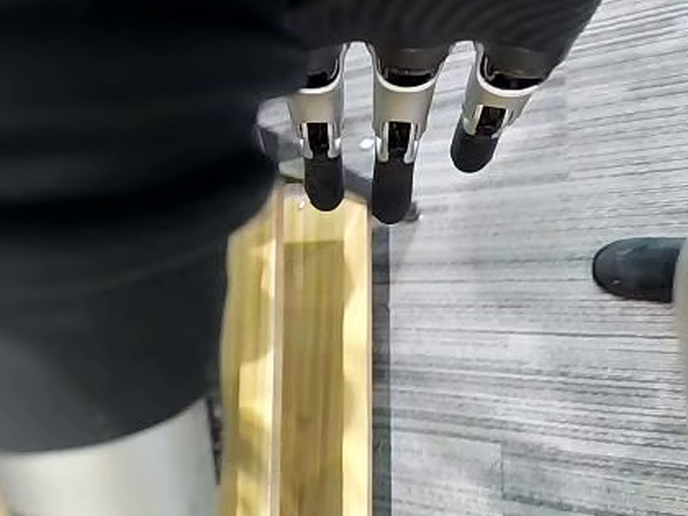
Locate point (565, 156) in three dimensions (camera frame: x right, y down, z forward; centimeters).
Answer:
(24.3, -11.1, 52.9)

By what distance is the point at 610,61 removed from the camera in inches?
20.14

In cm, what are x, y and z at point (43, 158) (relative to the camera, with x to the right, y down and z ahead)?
(-2.7, -0.9, 4.4)

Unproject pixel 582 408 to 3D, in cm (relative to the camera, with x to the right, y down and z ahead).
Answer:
(24.6, 15.6, 51.2)

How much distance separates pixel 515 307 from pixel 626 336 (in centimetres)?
11.1

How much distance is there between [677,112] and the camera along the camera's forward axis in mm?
482

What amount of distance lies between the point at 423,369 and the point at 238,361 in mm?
271

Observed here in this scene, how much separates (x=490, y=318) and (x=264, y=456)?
11.71 inches

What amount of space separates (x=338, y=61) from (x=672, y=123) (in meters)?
0.51

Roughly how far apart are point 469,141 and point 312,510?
1.637 ft

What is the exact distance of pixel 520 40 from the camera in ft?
0.27

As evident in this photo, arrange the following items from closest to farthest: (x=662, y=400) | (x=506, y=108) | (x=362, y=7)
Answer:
1. (x=362, y=7)
2. (x=506, y=108)
3. (x=662, y=400)

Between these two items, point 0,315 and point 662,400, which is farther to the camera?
point 662,400

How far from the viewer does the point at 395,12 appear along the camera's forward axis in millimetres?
72

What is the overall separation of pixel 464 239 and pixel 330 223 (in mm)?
160

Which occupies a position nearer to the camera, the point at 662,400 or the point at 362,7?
the point at 362,7

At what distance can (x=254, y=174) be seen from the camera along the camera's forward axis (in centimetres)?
5.9

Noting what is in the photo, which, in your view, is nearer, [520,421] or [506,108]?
[506,108]

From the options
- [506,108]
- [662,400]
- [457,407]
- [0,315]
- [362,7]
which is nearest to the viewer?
[0,315]

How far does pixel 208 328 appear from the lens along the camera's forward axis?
0.203 ft

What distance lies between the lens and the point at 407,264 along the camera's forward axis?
61.1 centimetres

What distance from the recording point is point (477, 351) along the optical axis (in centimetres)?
56.4

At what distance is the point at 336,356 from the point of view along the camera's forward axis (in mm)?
546
